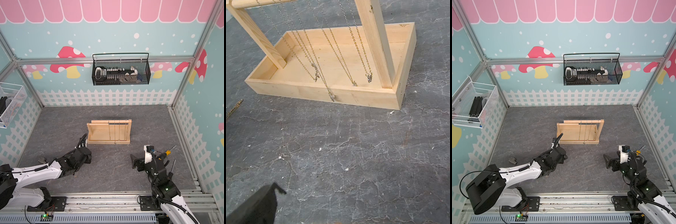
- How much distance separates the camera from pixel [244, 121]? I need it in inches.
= 15.6
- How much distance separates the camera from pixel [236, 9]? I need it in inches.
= 13.7
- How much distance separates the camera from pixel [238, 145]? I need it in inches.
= 14.4
